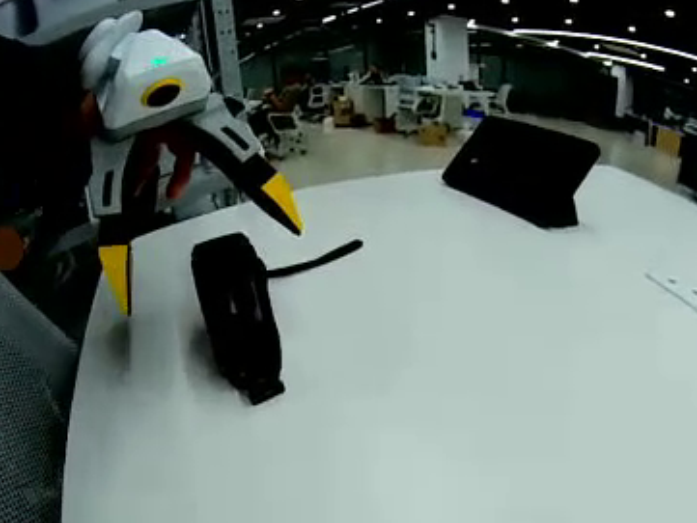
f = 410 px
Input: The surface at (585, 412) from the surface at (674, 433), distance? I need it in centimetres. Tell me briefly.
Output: Around 7.1 centimetres, point to point.
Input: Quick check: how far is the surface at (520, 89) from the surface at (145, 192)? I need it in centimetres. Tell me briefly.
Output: 599.1 centimetres
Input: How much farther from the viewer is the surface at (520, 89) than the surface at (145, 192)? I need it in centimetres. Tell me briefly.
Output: The surface at (520, 89) is farther by 482.5 centimetres.
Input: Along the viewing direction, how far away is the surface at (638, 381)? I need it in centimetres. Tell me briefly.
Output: Its depth is about 23.4 centimetres.
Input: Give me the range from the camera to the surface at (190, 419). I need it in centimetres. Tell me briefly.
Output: 23.6 centimetres, roughly.
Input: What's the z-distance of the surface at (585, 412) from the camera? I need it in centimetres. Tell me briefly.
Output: Its depth is about 21.6 centimetres.
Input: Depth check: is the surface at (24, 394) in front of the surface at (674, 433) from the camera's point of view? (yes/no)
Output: no
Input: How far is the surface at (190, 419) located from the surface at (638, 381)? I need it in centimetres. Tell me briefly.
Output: It's about 31.6 centimetres.
